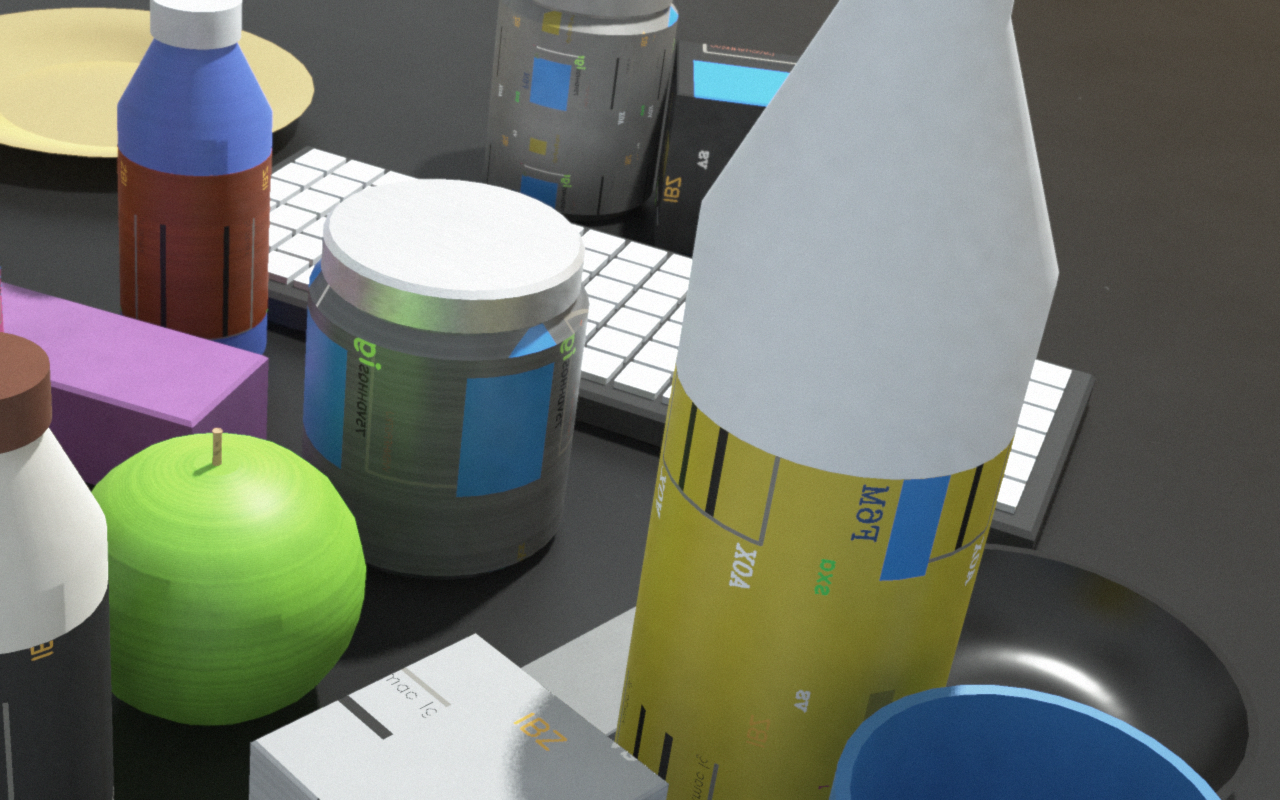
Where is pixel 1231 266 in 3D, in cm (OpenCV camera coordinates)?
(28.1, -6.3, 85.6)

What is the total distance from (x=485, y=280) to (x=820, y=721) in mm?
182

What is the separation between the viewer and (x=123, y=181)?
0.622 metres

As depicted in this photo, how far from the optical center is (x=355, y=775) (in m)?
0.360

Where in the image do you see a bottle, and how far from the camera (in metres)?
(195, 179), 0.611 metres

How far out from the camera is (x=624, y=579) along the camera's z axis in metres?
0.578

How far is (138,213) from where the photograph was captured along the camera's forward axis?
621mm

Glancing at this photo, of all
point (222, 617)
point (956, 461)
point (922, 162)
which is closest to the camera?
point (922, 162)

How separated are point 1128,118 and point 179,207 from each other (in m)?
0.596

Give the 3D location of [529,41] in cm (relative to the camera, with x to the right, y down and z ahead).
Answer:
(-4.7, -15.2, 76.4)

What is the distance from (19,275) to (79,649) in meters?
0.335

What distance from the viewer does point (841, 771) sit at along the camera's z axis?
355 millimetres

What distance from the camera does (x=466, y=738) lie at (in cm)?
37.3

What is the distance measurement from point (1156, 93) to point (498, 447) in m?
0.654

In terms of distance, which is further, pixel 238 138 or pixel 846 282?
pixel 238 138

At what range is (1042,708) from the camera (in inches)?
15.07

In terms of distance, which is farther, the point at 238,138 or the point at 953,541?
the point at 238,138

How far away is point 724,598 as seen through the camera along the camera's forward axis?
15.32 inches
